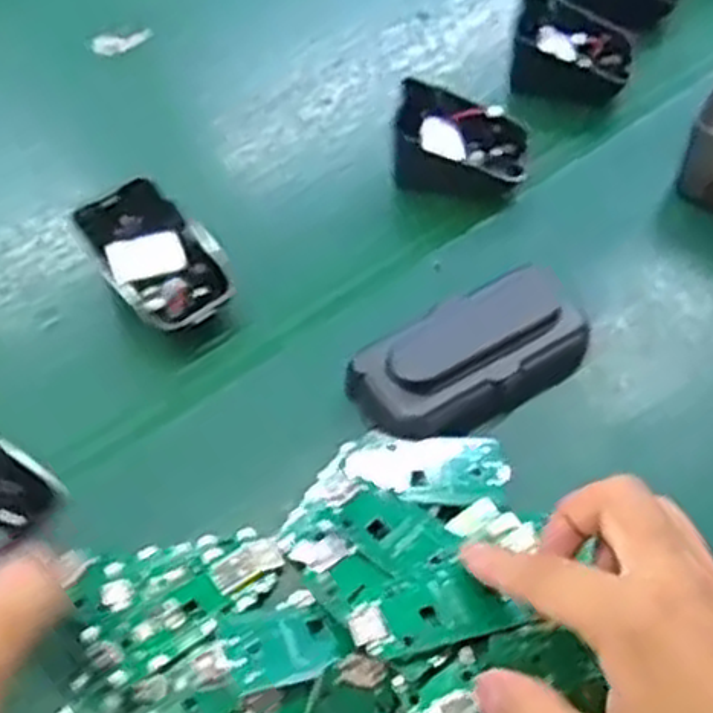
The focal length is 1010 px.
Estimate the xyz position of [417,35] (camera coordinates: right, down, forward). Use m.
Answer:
(0.038, -0.181, 0.610)

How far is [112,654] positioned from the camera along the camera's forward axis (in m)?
0.364

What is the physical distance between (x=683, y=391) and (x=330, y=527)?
0.178m

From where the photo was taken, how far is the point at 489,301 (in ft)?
1.464

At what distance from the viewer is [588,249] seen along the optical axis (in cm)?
50.7

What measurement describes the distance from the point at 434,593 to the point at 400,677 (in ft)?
0.109

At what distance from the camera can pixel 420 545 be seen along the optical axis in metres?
0.379

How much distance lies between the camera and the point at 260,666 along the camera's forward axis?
1.125 ft

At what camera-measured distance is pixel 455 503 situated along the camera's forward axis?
1.328 feet

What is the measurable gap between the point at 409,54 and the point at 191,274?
0.697 feet

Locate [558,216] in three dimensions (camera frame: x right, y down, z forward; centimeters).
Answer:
(10.6, -7.2, 53.0)

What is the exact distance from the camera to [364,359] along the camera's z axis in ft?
1.421

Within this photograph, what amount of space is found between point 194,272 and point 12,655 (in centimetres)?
22.1

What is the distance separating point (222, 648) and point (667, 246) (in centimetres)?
30.0

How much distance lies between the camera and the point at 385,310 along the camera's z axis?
1.690 feet

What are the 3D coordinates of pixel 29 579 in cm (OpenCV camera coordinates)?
(-9.6, 6.7, 31.0)

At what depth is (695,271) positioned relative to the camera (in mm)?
489

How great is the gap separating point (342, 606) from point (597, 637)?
0.106 m
